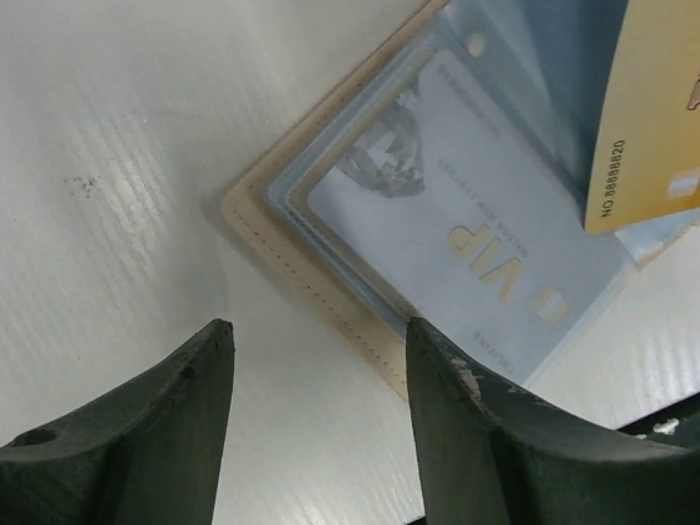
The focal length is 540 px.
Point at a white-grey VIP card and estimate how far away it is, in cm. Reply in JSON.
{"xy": [436, 206], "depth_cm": 14.4}
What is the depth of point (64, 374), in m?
0.15
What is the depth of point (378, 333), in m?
0.15
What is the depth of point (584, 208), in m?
0.15
